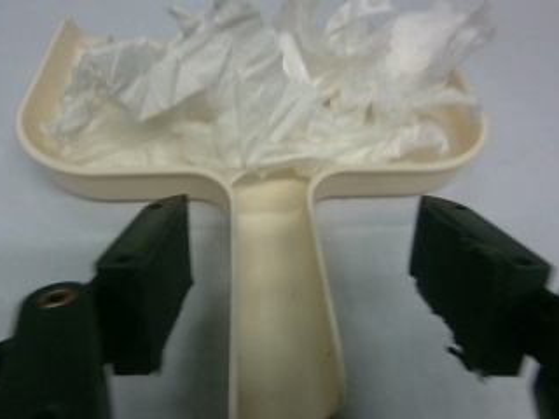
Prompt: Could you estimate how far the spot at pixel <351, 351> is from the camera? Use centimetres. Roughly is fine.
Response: 11 cm

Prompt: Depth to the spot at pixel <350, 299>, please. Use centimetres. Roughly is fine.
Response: 12 cm

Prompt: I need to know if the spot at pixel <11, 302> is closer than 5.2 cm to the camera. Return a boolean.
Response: false

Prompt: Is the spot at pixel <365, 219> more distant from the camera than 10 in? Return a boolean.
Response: false

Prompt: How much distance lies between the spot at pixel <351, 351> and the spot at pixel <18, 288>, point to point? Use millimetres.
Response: 106 mm

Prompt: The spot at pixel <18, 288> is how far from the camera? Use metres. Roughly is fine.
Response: 0.12 m

